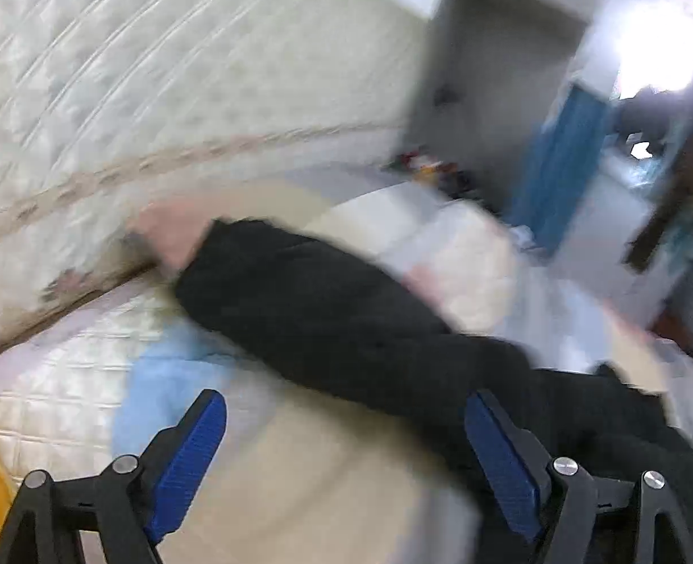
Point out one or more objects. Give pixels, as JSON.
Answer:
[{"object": "cream quilted headboard", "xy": [65, 95]}]

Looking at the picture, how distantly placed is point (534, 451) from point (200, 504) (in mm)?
246

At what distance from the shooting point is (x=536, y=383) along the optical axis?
30.4cm

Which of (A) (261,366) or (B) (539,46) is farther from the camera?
(B) (539,46)

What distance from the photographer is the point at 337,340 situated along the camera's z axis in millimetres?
265

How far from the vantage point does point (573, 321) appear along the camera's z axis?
2.041 feet

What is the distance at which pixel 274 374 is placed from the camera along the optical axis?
310 millimetres

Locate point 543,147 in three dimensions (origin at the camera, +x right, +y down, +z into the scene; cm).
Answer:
(56.2, -39.3, 83.6)

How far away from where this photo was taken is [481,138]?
3.996 ft

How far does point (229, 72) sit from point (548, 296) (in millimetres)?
719

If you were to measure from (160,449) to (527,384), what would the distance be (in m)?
0.32

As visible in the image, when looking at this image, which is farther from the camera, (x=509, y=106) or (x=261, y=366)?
(x=509, y=106)

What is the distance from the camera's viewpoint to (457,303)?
1.760 feet

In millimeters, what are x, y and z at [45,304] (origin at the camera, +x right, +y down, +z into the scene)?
(-372, 22, 311)

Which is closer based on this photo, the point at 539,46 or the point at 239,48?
the point at 239,48

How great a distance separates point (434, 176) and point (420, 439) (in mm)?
1014

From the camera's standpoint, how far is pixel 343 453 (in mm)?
280

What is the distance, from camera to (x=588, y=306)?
0.70 m
